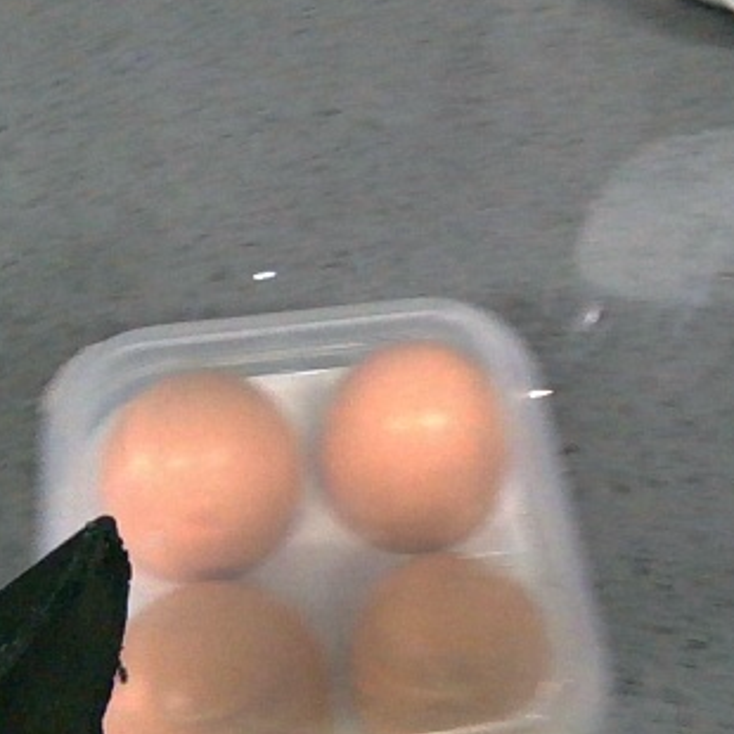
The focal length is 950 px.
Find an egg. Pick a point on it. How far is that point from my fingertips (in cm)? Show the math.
Where the fingertips would meet: at (510, 554), depth ≈ 10.2 cm
Egg: at (200, 453), depth ≈ 17.5 cm
Forward = object depth - fingertip depth = 17.5 - 10.2 = 7.3 cm
Right of the fingertips ≈ -5.1 cm
Down from the fingertips ≈ -0.3 cm
Total distance = sqrt(forward^2 + right^2 + down^2) = sqrt(7.3^2 + (-5.1)^2 + (-0.3)^2) = 8.9 cm
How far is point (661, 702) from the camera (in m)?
0.221
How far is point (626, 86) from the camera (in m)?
0.331
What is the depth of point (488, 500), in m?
0.185
